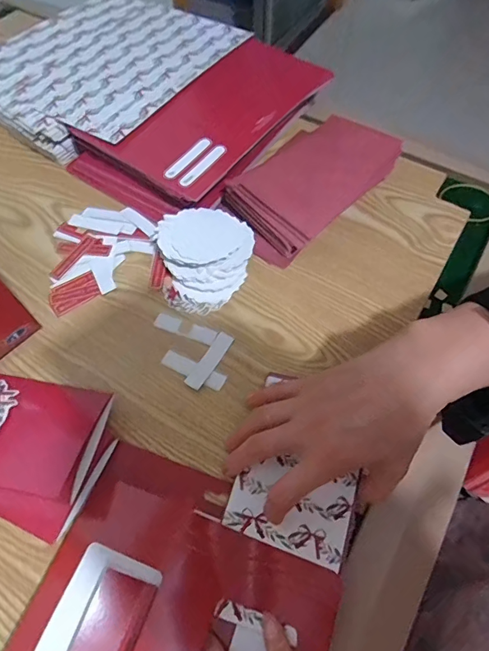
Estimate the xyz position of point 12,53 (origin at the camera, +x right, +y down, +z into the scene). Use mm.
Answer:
(-273, -321, 503)

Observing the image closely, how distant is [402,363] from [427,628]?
9.55 inches

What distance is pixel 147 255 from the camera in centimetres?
42.6

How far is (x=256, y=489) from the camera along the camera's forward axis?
319mm

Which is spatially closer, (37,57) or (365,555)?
(365,555)

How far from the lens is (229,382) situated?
366mm

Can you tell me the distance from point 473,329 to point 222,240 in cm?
23.4

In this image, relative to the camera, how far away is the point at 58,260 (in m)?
0.43

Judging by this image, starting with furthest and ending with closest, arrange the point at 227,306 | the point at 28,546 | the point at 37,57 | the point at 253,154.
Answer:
the point at 37,57, the point at 253,154, the point at 227,306, the point at 28,546

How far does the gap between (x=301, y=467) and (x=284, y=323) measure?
150 millimetres

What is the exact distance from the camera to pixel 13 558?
0.30 m

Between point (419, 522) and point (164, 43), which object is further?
point (164, 43)

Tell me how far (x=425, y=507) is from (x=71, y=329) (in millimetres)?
333

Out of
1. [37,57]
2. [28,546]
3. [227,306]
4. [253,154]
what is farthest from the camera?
[37,57]

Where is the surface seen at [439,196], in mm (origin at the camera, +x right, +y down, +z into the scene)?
(213, -140, 465)

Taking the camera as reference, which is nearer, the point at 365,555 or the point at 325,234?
the point at 365,555

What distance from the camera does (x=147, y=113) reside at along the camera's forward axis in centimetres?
44.8

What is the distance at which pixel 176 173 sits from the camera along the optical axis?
41.2cm

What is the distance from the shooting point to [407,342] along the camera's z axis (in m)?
0.26

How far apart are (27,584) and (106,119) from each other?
1.387 ft

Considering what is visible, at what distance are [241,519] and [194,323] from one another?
0.562ft

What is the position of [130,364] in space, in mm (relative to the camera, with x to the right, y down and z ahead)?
(-100, 34, 378)

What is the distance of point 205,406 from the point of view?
35.8cm
